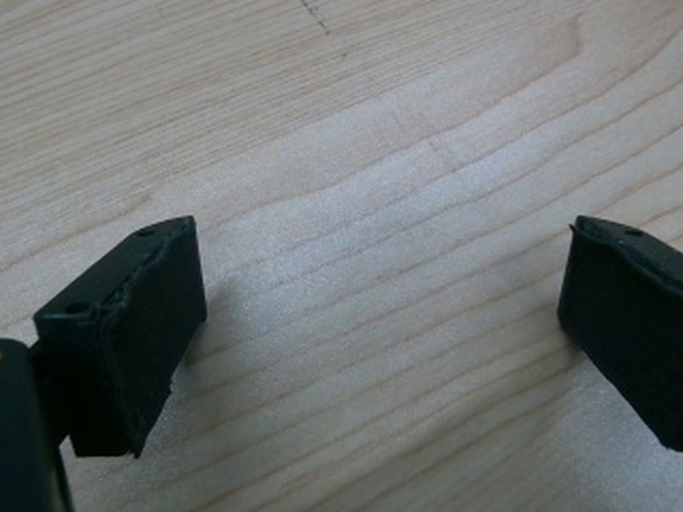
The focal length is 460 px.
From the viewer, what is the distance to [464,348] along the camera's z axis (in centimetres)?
9.9

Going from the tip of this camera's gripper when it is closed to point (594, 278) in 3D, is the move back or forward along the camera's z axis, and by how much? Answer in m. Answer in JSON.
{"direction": "back", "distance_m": 0.025}

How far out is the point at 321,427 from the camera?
3.67 inches

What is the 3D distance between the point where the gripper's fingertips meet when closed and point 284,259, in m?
0.021

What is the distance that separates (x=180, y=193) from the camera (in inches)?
4.57

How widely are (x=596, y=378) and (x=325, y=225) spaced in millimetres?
69

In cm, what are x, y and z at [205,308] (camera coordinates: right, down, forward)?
(-3.0, 1.1, 10.2)

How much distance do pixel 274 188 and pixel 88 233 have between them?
1.79 inches

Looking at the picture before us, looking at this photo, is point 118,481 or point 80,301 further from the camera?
point 118,481

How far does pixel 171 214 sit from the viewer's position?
11.4 cm

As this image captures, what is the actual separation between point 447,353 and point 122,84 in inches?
4.46

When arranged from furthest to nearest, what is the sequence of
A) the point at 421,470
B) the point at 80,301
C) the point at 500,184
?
the point at 500,184, the point at 421,470, the point at 80,301

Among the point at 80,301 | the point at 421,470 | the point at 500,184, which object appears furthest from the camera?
the point at 500,184

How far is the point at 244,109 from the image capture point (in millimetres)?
127

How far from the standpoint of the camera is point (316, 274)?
107 millimetres

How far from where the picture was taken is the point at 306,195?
11.6cm

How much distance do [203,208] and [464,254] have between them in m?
0.064

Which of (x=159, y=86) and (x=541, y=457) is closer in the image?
(x=541, y=457)

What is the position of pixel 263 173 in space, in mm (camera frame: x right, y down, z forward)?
(-20, -21, 118)

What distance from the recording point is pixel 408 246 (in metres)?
0.110

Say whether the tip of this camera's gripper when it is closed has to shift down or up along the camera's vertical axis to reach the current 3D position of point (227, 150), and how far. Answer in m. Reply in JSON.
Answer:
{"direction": "up", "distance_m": 0.023}

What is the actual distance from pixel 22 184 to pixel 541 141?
134 millimetres

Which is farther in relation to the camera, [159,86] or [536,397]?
[159,86]

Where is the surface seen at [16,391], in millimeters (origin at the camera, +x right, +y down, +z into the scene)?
(-39, 16, 55)

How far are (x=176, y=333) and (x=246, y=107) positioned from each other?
7.0cm

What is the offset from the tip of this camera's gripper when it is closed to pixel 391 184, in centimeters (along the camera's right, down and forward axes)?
(0.5, -1.3, 0.9)

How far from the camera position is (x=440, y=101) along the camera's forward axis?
5.03 inches
